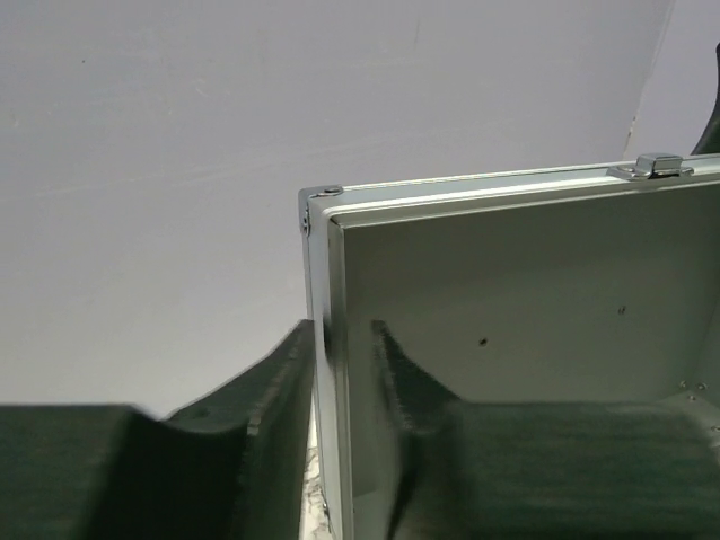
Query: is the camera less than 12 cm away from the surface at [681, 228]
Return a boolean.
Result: False
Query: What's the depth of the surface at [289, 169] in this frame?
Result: 36.4 cm
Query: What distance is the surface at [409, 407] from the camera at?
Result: 7.7 cm
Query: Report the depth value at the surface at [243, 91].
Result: 31.5 cm
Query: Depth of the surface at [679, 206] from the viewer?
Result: 21.7 cm
